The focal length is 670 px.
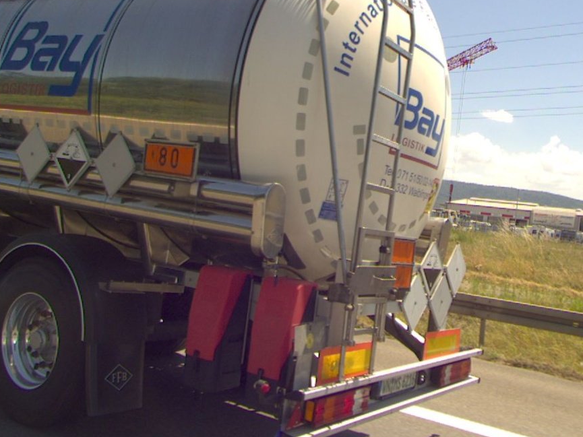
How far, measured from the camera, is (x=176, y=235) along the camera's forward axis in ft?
14.5

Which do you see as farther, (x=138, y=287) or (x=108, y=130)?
(x=108, y=130)

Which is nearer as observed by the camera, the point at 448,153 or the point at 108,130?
the point at 448,153

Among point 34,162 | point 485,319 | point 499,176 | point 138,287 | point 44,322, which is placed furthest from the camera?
point 34,162

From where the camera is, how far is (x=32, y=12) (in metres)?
5.10

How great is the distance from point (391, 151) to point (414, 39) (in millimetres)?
531

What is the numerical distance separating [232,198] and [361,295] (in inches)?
33.1

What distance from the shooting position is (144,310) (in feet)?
12.3

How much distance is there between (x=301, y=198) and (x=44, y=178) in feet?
7.13

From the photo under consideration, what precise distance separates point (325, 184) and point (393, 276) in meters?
0.71

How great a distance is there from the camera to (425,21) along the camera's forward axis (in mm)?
3178

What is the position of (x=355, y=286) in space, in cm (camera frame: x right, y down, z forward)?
(37, 37, 375)

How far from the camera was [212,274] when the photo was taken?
4.90 m

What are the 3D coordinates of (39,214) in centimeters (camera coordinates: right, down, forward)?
(-185, -3, 515)

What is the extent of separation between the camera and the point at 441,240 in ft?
10.8

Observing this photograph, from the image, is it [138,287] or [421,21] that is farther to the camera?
[138,287]

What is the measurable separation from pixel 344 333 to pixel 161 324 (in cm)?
99

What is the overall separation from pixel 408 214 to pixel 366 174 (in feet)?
1.28

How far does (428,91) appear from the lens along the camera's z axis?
3.11 meters

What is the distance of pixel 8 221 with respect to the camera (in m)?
6.29

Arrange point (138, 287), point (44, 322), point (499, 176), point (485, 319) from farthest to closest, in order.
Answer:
point (44, 322) > point (138, 287) > point (499, 176) > point (485, 319)

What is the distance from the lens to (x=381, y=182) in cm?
324

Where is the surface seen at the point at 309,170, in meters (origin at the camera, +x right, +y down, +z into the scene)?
(0.09, -0.23, 3.25)
